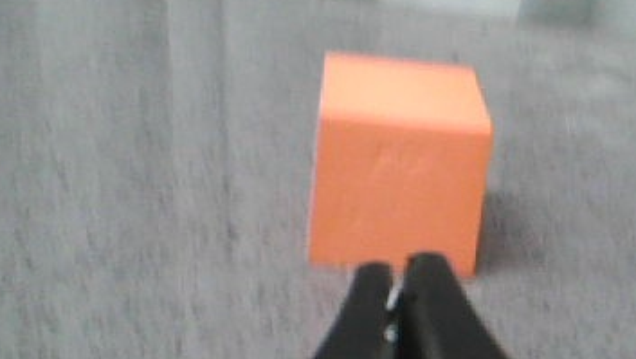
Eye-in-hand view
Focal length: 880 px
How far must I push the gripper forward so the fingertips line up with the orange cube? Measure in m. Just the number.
0.184
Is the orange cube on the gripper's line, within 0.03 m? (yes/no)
No
